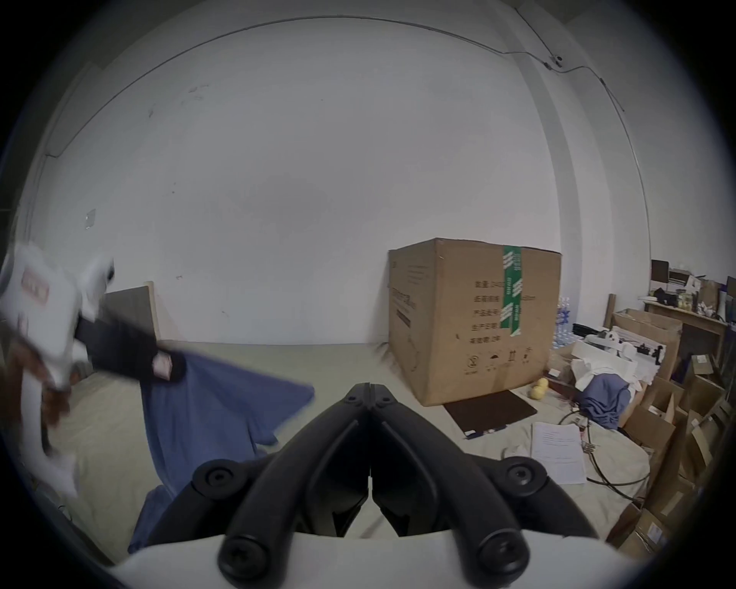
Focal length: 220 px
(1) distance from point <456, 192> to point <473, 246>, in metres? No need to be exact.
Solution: 0.78 metres.
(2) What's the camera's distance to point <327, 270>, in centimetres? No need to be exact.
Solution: 111 centimetres.
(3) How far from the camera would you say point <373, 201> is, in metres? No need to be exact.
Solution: 1.09 metres.
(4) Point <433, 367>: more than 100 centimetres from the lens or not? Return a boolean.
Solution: False
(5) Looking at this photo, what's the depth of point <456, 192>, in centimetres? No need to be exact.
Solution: 113 centimetres.
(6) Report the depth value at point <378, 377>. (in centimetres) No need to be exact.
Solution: 79 centimetres.
